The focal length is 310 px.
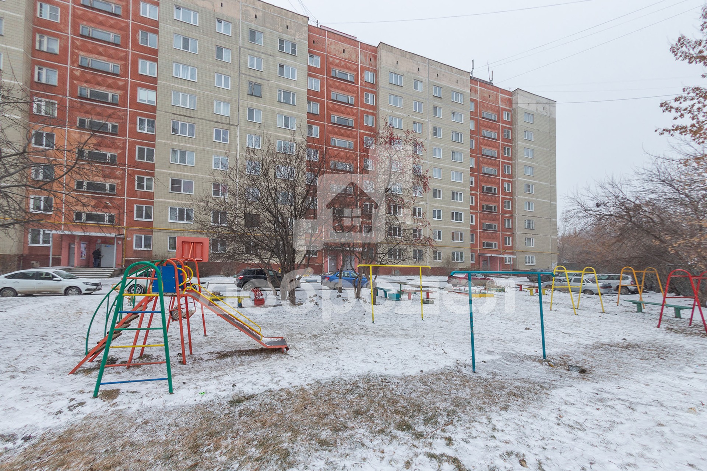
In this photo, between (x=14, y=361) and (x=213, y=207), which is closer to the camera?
(x=14, y=361)

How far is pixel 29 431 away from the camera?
12.0ft

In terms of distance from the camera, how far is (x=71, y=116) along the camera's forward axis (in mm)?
24578

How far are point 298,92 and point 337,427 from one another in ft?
109

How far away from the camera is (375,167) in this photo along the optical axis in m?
14.3

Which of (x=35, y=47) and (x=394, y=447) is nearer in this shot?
(x=394, y=447)

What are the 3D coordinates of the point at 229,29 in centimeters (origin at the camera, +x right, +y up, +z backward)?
(-1163, 1936, -2927)

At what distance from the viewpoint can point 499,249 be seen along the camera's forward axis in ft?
138

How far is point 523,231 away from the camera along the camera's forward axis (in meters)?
43.4

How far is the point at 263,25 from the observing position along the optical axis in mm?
30562

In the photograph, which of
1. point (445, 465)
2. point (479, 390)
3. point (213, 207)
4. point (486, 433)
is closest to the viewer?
point (445, 465)

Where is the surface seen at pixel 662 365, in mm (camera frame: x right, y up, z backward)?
(6511, -2742, -6547)

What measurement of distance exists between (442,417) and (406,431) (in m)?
0.64

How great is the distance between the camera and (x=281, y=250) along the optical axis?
12.3 meters

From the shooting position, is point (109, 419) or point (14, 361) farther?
point (14, 361)

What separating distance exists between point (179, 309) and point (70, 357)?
2998mm

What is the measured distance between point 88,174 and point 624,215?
2146 centimetres

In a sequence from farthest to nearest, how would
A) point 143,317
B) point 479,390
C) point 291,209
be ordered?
point 291,209
point 143,317
point 479,390

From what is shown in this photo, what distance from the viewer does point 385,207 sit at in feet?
45.5

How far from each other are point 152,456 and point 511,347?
7377 mm

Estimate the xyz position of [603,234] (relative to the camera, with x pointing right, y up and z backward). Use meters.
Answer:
(13.16, 0.05, -16.34)

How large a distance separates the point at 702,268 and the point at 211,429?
1774cm

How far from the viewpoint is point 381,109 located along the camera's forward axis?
3556 centimetres
